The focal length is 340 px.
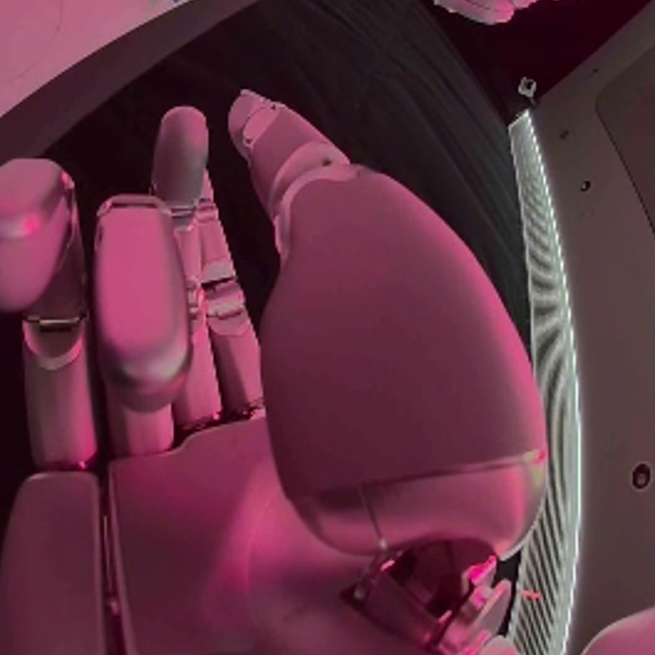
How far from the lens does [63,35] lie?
13.1cm

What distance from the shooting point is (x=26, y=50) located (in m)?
0.112

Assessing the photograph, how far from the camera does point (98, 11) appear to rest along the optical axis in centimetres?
14.3

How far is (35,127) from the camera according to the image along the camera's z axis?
0.510 feet

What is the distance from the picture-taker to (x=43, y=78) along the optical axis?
0.454 ft

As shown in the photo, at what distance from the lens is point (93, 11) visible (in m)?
0.140

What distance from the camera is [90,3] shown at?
5.25 inches
